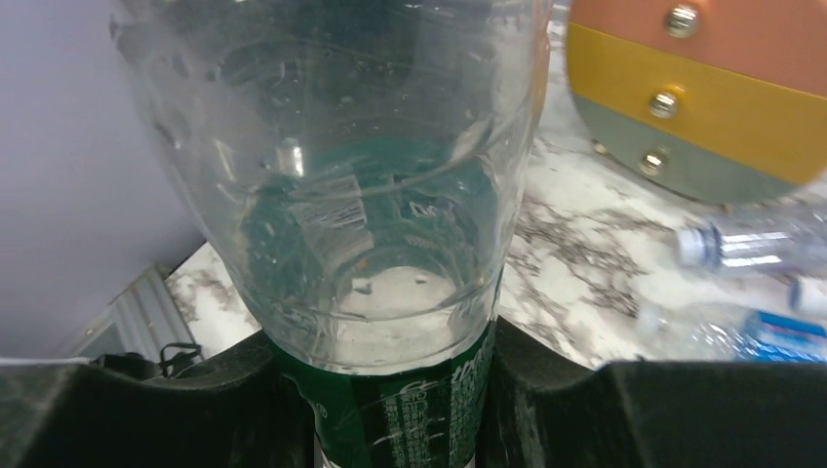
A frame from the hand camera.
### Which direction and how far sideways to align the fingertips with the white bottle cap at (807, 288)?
12.3 in right

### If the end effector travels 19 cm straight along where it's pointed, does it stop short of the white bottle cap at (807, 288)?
No

